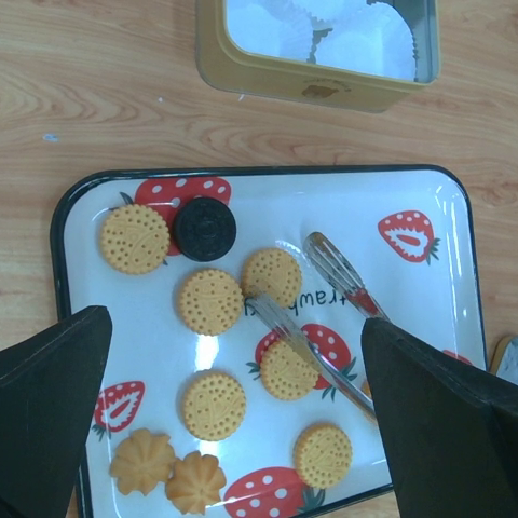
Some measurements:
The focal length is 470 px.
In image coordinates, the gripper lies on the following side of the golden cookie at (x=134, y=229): right.
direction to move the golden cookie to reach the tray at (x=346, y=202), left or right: right
